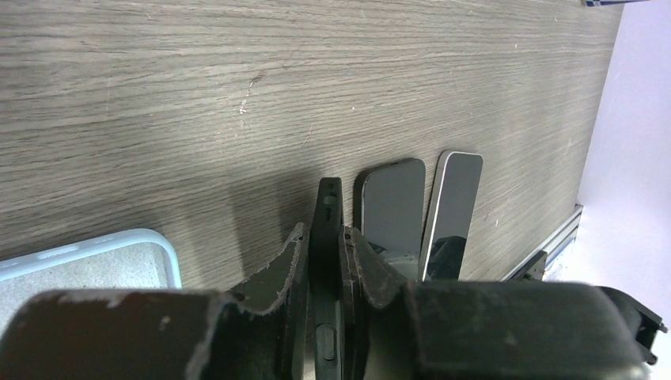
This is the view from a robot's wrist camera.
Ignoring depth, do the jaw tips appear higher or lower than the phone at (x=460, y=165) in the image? lower
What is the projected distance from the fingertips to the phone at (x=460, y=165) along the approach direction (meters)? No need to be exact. 0.13m
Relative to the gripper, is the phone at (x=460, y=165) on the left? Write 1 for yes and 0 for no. 0
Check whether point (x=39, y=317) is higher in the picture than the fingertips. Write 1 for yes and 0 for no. 0
